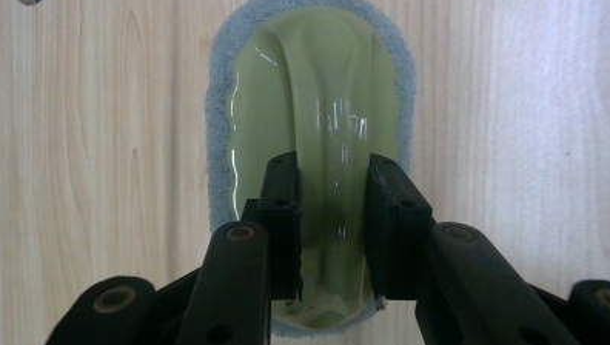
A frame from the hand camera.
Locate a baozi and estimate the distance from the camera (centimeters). I can't tell, because I don't see any baozi.
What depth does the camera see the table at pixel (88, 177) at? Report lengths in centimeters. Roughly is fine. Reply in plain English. Looking through the camera, the table at pixel (88, 177) is about 26 centimeters away.
